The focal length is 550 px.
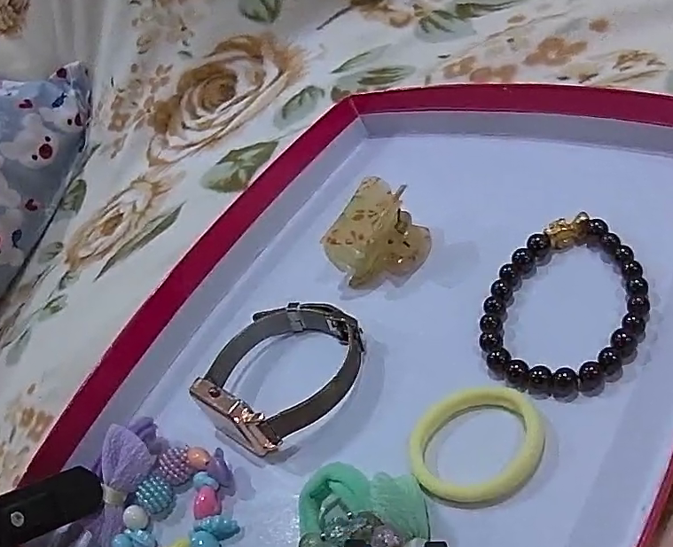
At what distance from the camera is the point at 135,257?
1.331 ft

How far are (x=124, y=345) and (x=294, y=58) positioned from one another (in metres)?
0.327

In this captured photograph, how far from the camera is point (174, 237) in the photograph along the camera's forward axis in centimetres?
38.9

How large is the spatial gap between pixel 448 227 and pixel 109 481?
0.551ft

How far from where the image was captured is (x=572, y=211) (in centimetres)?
19.7

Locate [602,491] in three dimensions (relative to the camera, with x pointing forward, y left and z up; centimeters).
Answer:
(11.9, -6.8, -5.3)

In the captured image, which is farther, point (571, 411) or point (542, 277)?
point (542, 277)

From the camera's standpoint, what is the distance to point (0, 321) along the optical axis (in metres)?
0.547

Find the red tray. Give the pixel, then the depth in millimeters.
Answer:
(549, 103), 230 millimeters

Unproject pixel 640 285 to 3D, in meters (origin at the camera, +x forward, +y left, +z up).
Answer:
(0.154, -0.095, 0.001)

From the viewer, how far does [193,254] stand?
9.87 inches

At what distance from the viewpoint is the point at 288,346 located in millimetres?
214

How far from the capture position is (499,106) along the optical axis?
0.821 ft

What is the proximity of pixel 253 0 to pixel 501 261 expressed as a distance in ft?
1.291

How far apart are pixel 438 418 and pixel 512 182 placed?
0.118 m

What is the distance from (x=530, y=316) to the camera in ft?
0.560

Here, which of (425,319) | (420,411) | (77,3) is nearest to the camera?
(420,411)

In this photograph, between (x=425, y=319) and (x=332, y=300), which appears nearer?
(x=425, y=319)
